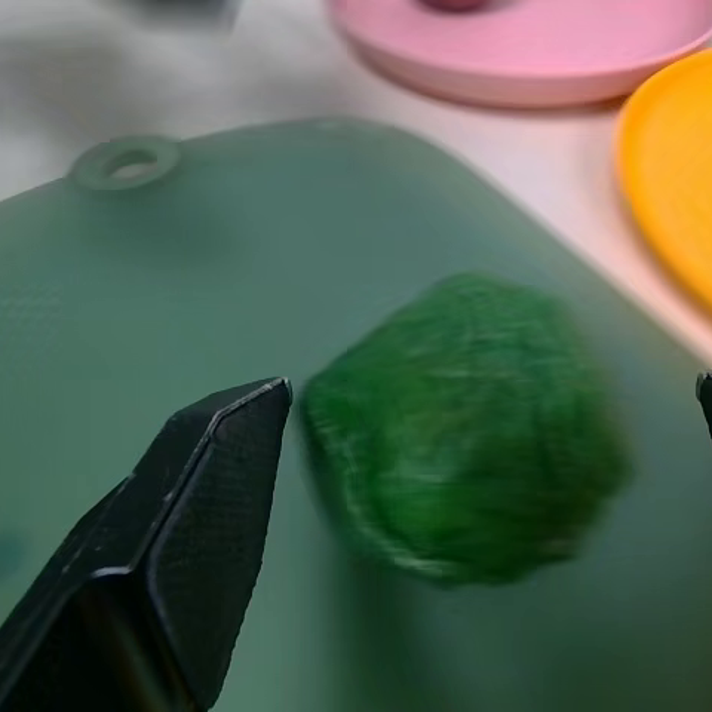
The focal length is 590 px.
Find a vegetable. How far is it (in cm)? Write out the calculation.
Location: (472, 422)
Opposite edges: (404, 306), (523, 578)
Size in pixels = sqrt((523 - 404)^2 + (578 - 306)^2) = 297 px
True size ≈ 5.3 cm
Distance = focal length * true size / size in pixels = 590 * 5.3 / 297 = 10.5 cm
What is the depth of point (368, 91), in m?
0.258
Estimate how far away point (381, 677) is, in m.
0.094
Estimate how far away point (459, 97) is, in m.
0.250
